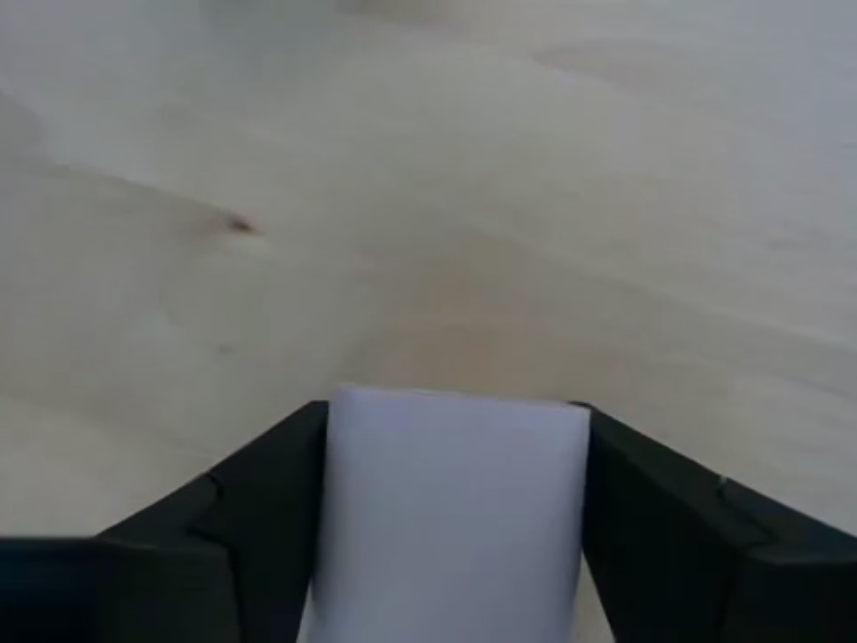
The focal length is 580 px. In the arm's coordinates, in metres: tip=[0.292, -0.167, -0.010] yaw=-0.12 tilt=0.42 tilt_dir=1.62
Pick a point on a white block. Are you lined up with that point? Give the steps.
White block: at (457, 518)
Where the gripper would land: (442, 427)
Gap right in the picture ≈ 0.002 m
Gap up in the picture ≈ -0.011 m
Picture right, in the arm's axes = (cos(yaw), sin(yaw)) = (cos(-0.12), sin(-0.12)) = (0.993, -0.120)
Picture up, in the arm's axes = (-sin(yaw), cos(yaw)) = (0.120, 0.993)
Move = gap right * picture right + gap up * picture up = 0.002 * (0.993, -0.120) + (-0.011) * (0.120, 0.993) = (0.001, -0.011) m
Goal = tip + move = (0.292, -0.167) + (0.001, -0.011) = (0.293, -0.178) m
Length of the move = sqrt(0.001^2 + (-0.011)^2) = 0.011 m
Lined up (within 0.02 m)? 0.011 < 0.02, so yes
